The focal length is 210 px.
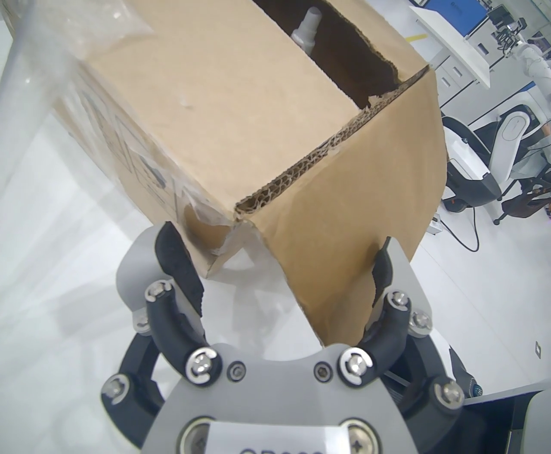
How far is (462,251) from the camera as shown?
149.8 centimetres

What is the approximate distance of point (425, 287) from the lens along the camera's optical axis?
1.226m

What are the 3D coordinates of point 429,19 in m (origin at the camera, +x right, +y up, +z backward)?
(0.861, 1.204, -1.052)

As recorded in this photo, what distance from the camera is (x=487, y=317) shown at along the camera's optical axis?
4.460 ft

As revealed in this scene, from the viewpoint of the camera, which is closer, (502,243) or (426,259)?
(426,259)

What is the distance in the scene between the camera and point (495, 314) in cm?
140.7

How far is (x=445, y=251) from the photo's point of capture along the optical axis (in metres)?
1.416

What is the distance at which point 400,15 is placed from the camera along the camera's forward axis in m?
3.436

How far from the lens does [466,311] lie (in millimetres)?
1292

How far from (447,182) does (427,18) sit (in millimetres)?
1032

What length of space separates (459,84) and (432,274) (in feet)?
7.236

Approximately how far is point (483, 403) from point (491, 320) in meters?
1.462

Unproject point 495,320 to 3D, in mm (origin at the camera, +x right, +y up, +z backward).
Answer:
(1580, -690, -1382)

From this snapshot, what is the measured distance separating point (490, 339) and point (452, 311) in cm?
45.4

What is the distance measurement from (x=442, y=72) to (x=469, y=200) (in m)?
1.701

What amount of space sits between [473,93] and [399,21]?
8.045 feet

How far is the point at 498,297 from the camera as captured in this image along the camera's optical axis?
149.0 centimetres

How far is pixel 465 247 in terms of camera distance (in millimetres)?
1533

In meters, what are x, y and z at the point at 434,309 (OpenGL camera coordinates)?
(0.920, -0.498, -1.193)
